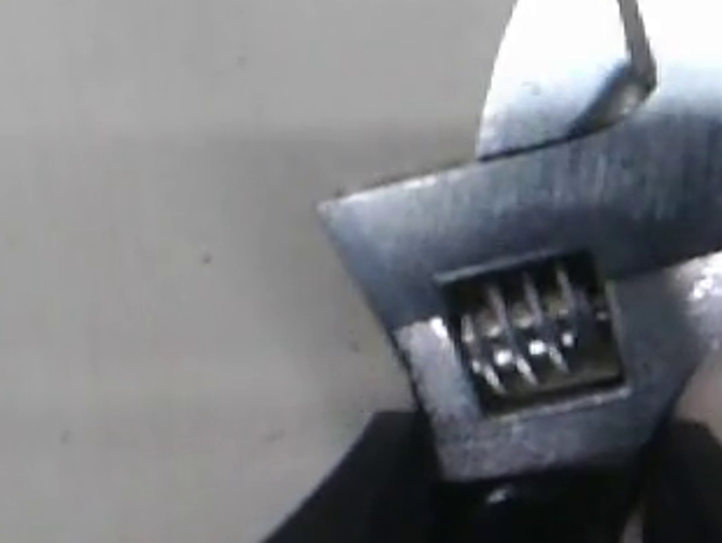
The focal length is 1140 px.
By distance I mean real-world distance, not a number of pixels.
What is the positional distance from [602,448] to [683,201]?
2.7 cm

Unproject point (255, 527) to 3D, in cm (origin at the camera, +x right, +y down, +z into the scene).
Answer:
(-1.2, 2.9, 13.7)

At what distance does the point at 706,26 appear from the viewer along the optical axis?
4.44 inches

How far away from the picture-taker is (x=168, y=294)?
0.134 meters

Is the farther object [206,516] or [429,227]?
[206,516]

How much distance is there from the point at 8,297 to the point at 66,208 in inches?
0.49

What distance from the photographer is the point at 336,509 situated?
0.095 m

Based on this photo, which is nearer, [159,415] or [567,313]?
[567,313]

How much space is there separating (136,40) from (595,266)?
0.185ft

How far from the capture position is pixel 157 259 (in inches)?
5.27

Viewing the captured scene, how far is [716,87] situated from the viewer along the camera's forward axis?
11.2cm

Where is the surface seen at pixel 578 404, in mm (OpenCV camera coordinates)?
(22, 14, 116)

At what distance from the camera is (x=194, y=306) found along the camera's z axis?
0.440 ft

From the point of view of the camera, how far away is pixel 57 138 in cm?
13.3

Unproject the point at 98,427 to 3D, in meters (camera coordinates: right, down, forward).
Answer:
(-0.030, 0.018, 0.138)

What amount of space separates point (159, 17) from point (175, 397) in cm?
4.3

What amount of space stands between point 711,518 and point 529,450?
2.8 centimetres

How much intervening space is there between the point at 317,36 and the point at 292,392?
4.0cm

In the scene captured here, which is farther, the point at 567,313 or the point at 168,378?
the point at 168,378

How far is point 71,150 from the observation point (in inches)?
5.25

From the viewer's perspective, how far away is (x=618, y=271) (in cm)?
11.3
